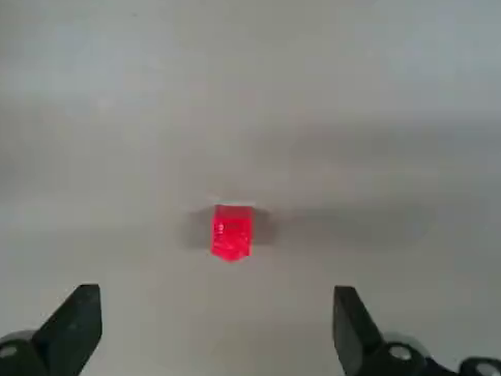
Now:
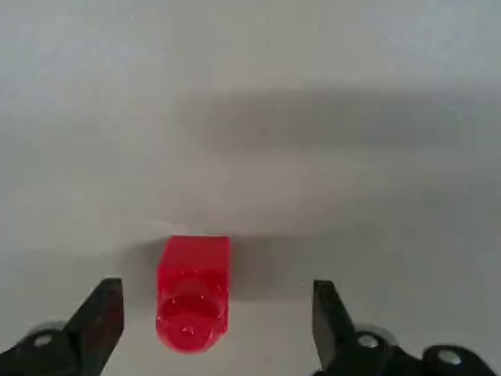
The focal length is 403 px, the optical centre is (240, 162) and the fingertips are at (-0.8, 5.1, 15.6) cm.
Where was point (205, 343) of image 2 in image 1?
[242, 254]
